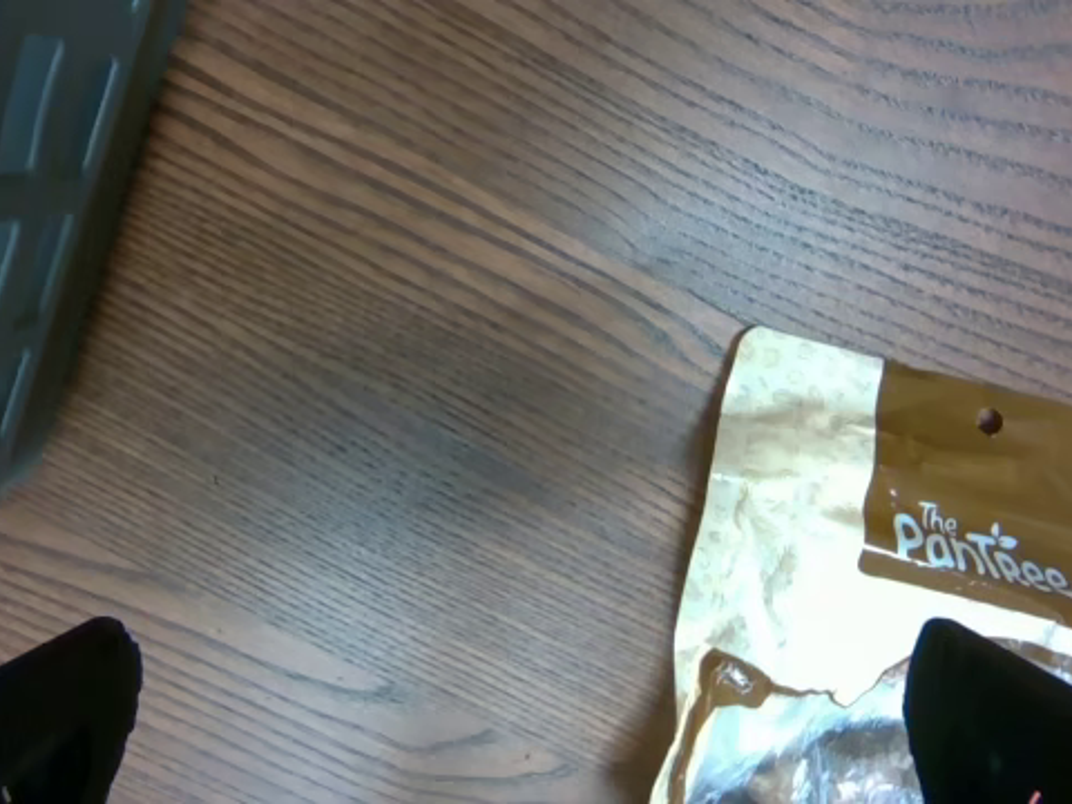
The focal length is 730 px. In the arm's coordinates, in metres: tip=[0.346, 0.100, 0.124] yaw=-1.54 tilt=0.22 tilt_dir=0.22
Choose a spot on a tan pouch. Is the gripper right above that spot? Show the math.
Tan pouch: at (925, 494)
Spot straight below the gripper: (526, 410)
Gap right in the image ≈ 0.115 m
Gap up in the image ≈ -0.018 m
Image right, in the arm's axes = (cos(yaw), sin(yaw)) = (cos(-1.54), sin(-1.54)) = (0.031, -1.000)
Image up, in the arm's axes = (-sin(yaw), cos(yaw)) = (1.000, 0.031)
Move = gap right × image right + gap up × image up = 0.115 × (0.031, -1.000) + (-0.018) × (1.000, 0.031) = (-0.014, -0.116) m
Goal = tip + move = (0.346, 0.100) + (-0.014, -0.116) = (0.332, -0.016) m
Length of the move = √((-0.014)² + (-0.116)²) = 0.117 m
Lined up (within 0.02 m)? 0.117 ≥ 0.02, so no
